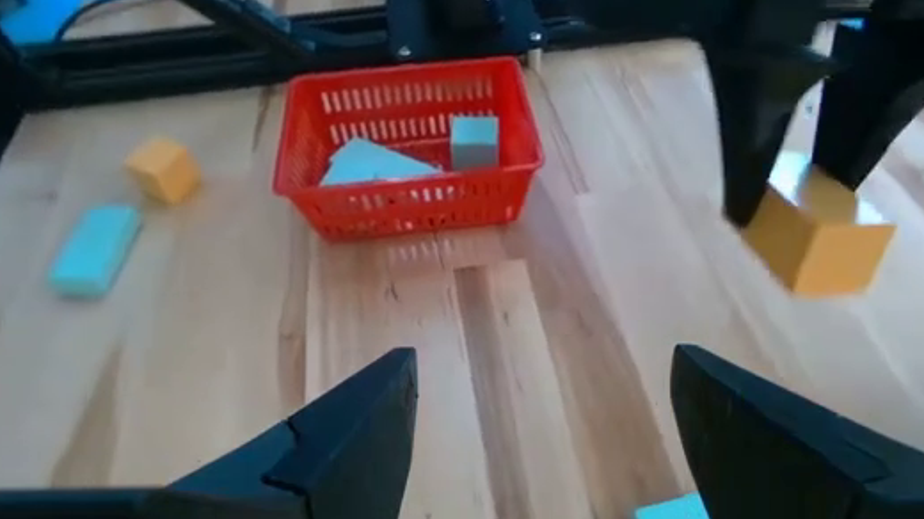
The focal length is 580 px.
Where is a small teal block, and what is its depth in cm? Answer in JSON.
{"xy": [96, 249], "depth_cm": 34.9}
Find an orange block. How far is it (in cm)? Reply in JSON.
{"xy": [159, 164], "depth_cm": 37.6}
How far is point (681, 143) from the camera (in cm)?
42.5
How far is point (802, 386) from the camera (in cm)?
30.4
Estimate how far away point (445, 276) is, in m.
0.352
